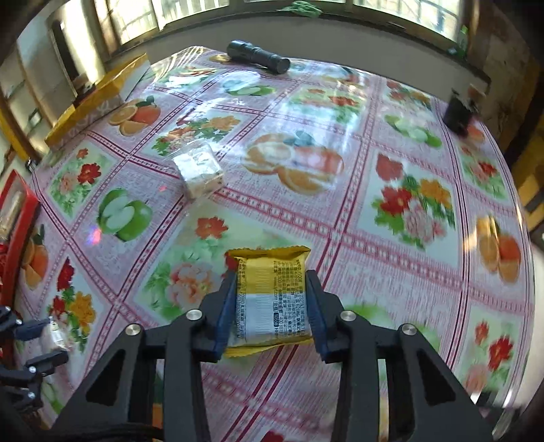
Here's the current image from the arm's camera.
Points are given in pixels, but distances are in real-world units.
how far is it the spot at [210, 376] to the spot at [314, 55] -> Around 113.3 cm.
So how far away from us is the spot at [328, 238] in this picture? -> Around 13.9 cm.
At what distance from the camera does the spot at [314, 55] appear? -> Around 74.3 cm.
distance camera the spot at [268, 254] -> Around 13.1 cm.
